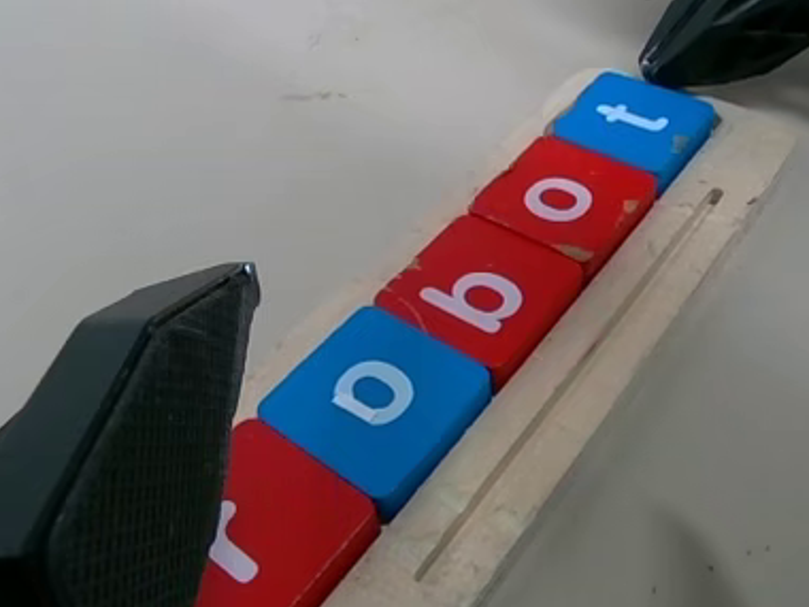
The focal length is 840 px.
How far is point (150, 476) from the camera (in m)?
0.071
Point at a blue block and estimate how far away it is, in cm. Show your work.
Pixel: (382, 399)
Edge pixels: (325, 463), (427, 337)
Size in pixels = √((427 − 325)² + (463 − 337)²) = 162 px
Actual size ≈ 3.0 cm
Distance from the camera = focal length × actual size ÷ size in pixels = 840 × 3.0 ÷ 162 = 15.6 cm
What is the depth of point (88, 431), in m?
0.064
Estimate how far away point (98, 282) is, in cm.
18.5
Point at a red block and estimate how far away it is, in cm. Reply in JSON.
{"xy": [296, 525], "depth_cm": 13.1}
